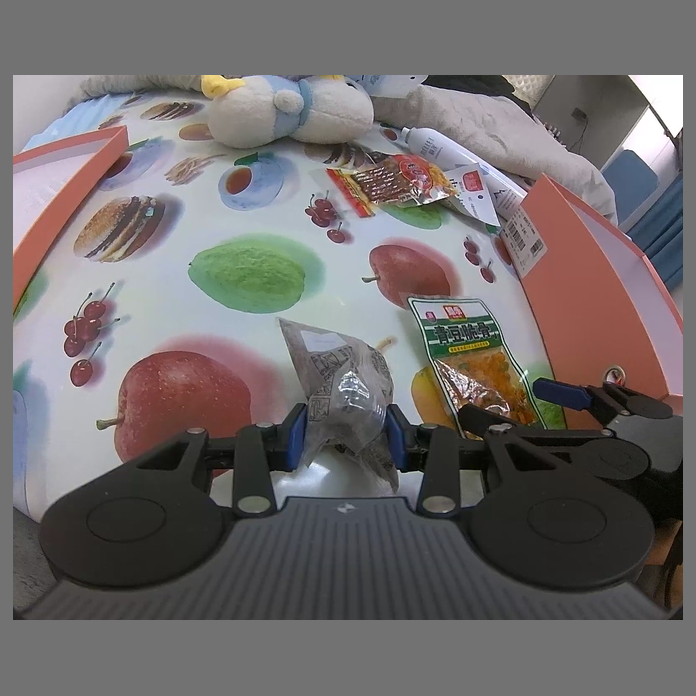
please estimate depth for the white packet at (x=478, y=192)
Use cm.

39.0 centimetres

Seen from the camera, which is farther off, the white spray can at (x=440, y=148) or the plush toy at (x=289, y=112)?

the white spray can

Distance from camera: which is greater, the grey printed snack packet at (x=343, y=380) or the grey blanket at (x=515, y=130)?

the grey blanket

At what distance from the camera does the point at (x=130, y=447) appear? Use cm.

14.1 centimetres

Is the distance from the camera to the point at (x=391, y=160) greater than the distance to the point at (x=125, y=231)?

yes

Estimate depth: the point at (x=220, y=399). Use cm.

17.4 centimetres

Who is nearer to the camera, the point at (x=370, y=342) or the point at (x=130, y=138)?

the point at (x=370, y=342)

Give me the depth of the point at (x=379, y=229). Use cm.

30.9 centimetres

